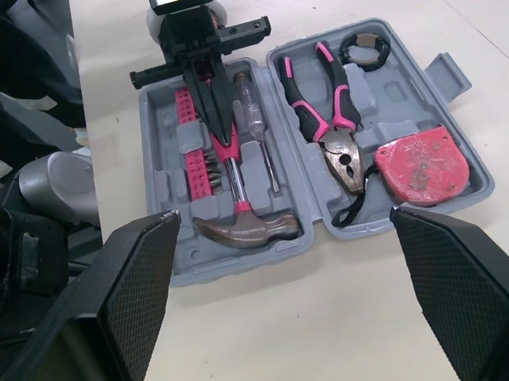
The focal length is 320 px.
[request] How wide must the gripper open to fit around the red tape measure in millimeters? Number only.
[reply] 60
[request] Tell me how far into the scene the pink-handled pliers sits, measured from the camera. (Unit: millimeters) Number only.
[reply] 255
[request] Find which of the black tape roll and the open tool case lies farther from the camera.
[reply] black tape roll
